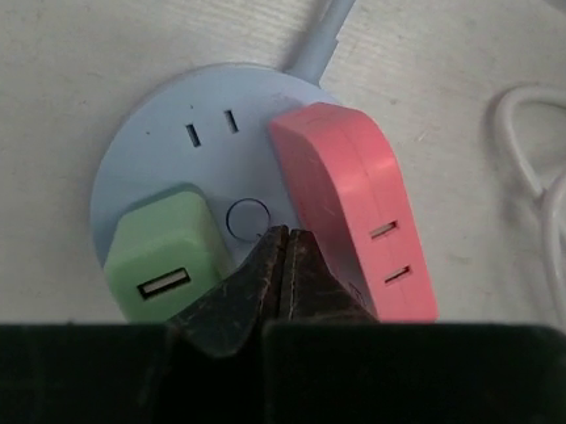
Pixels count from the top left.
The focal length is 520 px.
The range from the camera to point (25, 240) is 193 mm.
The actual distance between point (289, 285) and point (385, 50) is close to 129 mm.
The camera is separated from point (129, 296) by 125 mm.
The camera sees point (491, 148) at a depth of 217 mm.
